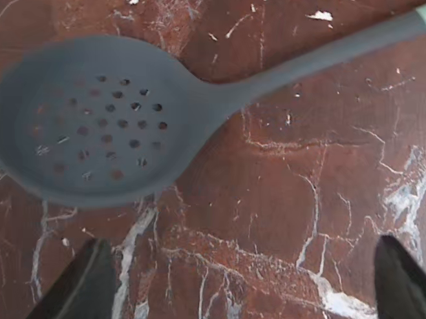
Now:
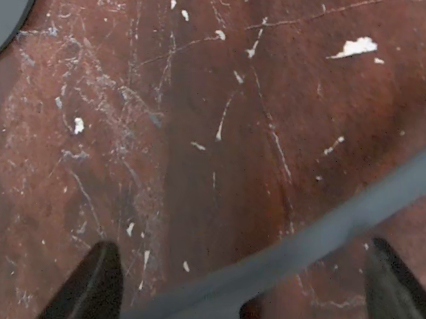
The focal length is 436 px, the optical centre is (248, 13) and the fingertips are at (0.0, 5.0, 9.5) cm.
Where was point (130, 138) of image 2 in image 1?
[169, 18]
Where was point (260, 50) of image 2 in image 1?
out of view
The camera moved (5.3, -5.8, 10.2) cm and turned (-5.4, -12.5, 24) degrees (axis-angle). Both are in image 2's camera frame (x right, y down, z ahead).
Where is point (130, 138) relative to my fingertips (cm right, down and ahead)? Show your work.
Same point in image 1: (169, 18)
Lens distortion: small
Corrected for the turn = (169, 18) rotated by (5.4, 12.5, -24) degrees = (263, -10)
Parallax in y = -10 − 138 = -148 px
Pixels from centre = -10 − 13 = -23 px
Depth = (focal length × move down − pixels from centre × move ahead) / parallax = (436 × (-5.8) − (-23) × 10.2) / (-148) = (-2528.8 − (-234.6)) / (-148) = -2294.2 / (-148) = 15.5 cm
Right of the camera ≈ -4.2 cm
Down from the camera ≈ 4.2 cm
From the fingertips = (right, down, depth) − fingertips = (-4.2, 4.2, 15.5) − (0.0, 5.0, 9.5) = (-4.2, -0.8, 6.0) cm
Between the fingers? no
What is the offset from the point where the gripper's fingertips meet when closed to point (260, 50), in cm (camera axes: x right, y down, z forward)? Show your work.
Same point in image 1: out of view, so can't triangulate
Estimated depth ≈ 14.0 cm
Right of the camera = (x − centre x) × depth / focal length = (260 − 248) × 14.0 / 436 = 0.4 cm
Down from the camera = (y − centre y) × depth / focal length = (50 − 13) × 14.0 / 436 = 1.2 cm
From the fingertips = (right, down, depth) − fingertips = (0.4, 1.2, 14.0) − (0.0, 5.0, 9.5) = (0.4, -3.8, 4.5) cm
Between the fingers? no
